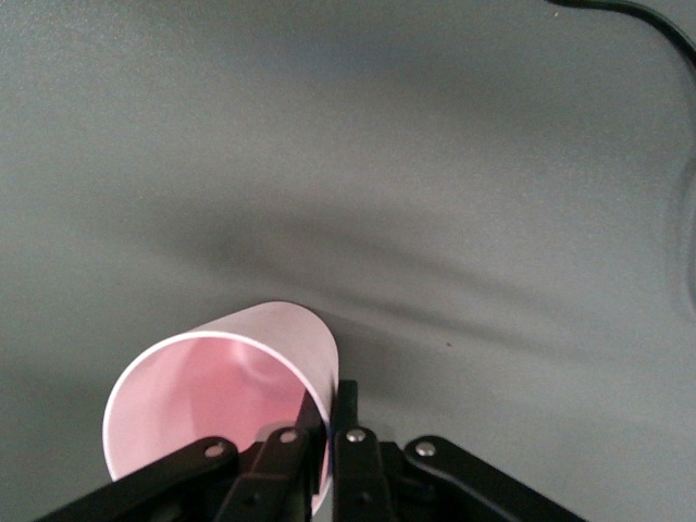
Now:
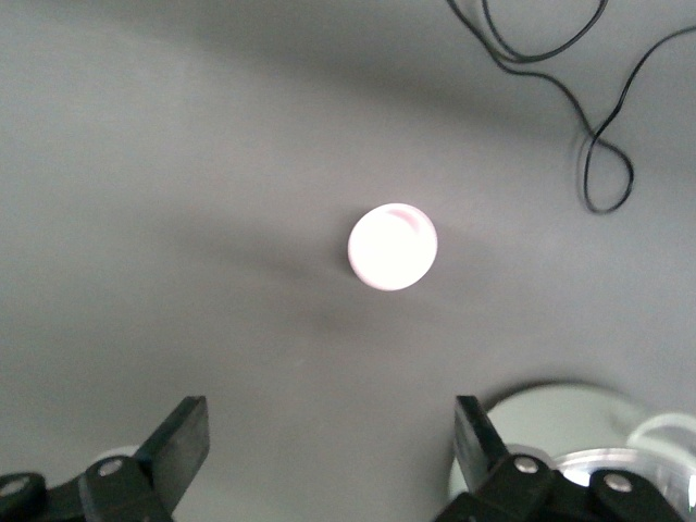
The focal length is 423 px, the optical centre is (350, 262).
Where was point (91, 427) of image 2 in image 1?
out of view
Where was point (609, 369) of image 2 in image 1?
out of view
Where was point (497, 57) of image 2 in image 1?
out of view
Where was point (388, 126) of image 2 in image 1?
[272, 118]
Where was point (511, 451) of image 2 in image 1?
on the gripper
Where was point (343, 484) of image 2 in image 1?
out of view
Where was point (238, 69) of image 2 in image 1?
out of view
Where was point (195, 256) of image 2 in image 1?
out of view
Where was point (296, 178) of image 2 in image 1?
[75, 227]
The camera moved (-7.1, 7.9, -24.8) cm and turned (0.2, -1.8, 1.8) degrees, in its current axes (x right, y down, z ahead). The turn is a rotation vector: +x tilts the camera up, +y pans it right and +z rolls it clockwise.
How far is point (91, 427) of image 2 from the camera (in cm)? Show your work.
In image 1: out of view, so can't triangulate
Estimated depth ≈ 54.9 cm
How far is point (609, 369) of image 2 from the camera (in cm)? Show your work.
In image 1: out of view, so can't triangulate
Estimated depth ≈ 46.1 cm
